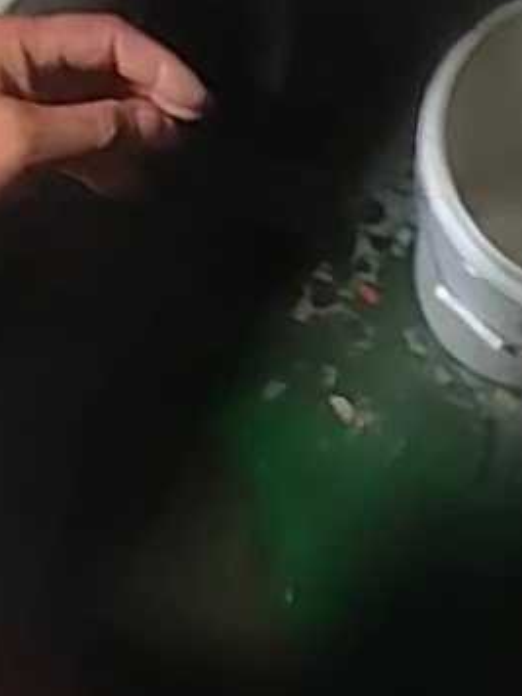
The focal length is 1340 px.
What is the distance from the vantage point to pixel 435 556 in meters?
1.344

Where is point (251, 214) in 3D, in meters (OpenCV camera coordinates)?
(-0.011, -0.146, 1.464)

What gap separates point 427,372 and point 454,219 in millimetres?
333

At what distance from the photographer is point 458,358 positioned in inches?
54.99

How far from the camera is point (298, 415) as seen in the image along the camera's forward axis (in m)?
1.418

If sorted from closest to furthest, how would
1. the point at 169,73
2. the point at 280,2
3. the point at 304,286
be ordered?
the point at 169,73, the point at 280,2, the point at 304,286

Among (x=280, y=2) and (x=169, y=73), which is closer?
(x=169, y=73)

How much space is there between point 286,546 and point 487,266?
0.443 meters

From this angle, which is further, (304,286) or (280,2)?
(304,286)

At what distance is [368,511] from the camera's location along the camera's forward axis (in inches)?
54.45

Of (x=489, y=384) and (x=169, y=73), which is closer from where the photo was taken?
(x=169, y=73)

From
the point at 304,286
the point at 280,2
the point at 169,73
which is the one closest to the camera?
the point at 169,73

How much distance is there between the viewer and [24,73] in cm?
47.7

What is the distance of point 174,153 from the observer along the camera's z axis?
1451 millimetres

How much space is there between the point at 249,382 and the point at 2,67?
3.268 feet

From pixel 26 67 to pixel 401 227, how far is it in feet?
3.227

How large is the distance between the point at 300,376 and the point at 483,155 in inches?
12.62

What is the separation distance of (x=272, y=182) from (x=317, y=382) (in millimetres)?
221

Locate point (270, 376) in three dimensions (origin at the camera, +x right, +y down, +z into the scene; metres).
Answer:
(0.011, 0.029, 1.430)

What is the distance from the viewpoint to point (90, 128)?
1.576 feet

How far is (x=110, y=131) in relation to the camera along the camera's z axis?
48.6cm

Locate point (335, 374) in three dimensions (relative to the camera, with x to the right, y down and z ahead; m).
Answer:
(0.078, 0.027, 1.404)

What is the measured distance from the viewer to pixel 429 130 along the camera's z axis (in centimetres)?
109.9
